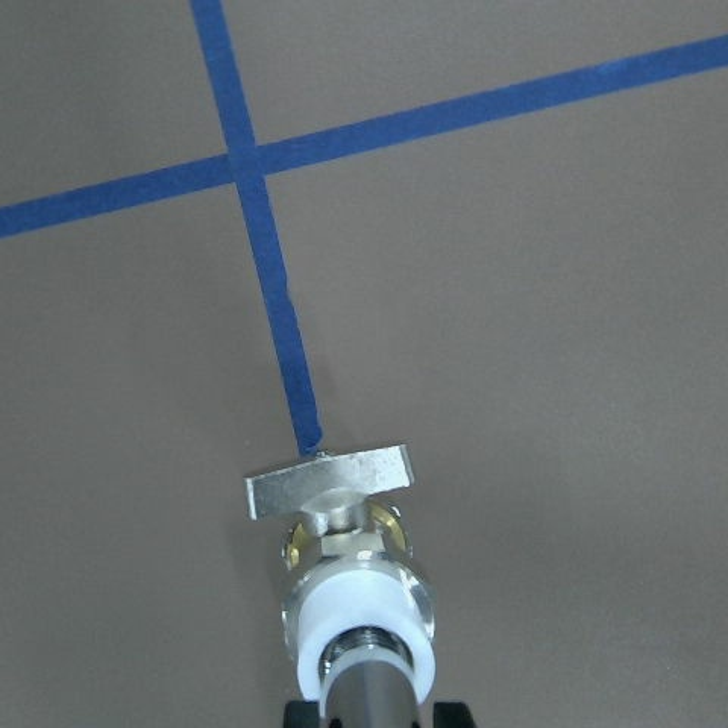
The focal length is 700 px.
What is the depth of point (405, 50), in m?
0.231
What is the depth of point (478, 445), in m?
0.253
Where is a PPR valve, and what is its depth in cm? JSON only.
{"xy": [354, 583], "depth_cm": 18.4}
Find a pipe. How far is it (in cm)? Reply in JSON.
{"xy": [364, 687], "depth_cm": 15.7}
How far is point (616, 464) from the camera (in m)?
0.254
